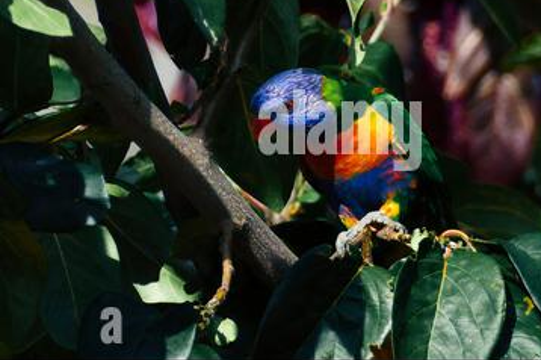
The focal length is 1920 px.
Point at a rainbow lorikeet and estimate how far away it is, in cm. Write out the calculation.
Location: (357, 159)
Edge pixels: (272, 77), (443, 226)
Apparent size = √((443 − 272)² + (226 − 77)²) = 227 px
Physical size ≈ 15.5 cm
Distance = focal length × physical size / apparent size = 1920 × 15.5 / 227 = 131.1 cm
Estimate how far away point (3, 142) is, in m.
1.033
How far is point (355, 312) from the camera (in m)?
1.005
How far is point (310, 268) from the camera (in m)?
1.006
